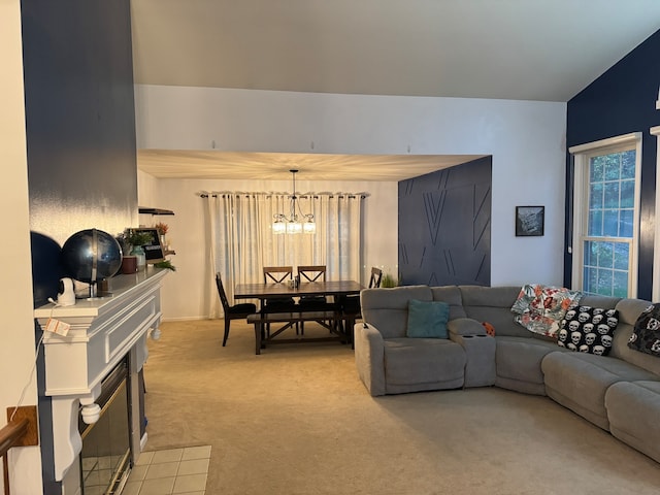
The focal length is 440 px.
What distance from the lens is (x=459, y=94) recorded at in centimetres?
447

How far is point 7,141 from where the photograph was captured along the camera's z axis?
4.90 feet

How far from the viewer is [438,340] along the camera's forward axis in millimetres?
4184

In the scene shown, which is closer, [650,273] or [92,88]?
[92,88]

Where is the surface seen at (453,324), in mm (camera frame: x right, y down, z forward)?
(1192, 743, 4285)

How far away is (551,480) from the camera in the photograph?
8.70ft

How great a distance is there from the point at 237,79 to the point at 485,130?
2.56m

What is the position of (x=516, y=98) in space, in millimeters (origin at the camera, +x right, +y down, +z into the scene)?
(1950, -1561, 4641)

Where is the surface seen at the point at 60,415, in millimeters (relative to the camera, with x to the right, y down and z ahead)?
(-1016, 632, 1670)

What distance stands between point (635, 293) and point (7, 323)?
4.53m

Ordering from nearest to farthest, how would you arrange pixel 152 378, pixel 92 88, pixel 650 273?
pixel 92 88 → pixel 650 273 → pixel 152 378

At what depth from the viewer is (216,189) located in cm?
705

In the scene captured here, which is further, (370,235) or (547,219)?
(370,235)

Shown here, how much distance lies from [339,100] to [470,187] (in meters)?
1.89

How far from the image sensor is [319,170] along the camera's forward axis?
580 centimetres

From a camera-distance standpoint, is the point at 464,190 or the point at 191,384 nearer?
the point at 191,384

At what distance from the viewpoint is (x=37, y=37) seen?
162 cm

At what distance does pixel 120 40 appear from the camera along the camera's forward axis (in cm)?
283

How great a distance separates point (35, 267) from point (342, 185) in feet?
19.9

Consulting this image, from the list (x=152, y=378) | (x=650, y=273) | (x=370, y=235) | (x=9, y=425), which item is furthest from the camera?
(x=370, y=235)

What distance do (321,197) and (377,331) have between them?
11.8ft

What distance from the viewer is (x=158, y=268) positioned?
301 cm

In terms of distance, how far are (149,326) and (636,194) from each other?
13.5 ft
